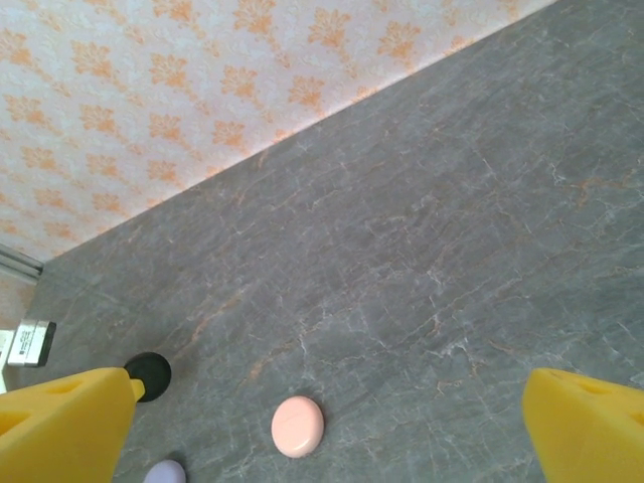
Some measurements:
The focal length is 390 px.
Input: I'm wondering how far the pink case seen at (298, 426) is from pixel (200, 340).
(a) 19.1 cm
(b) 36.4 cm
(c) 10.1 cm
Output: (a)
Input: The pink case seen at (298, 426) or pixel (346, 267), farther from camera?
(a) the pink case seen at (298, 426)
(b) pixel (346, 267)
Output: (b)
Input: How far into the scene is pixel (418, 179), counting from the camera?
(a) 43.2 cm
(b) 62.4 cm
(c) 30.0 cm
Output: (a)
